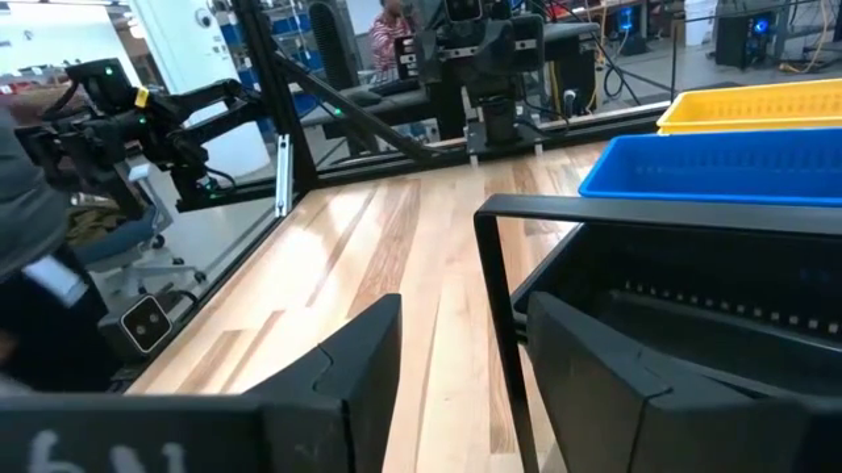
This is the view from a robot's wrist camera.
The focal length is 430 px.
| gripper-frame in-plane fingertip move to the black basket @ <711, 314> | 14.2 cm to the right; 6.1 cm down |
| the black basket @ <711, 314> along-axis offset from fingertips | 10.1 cm |
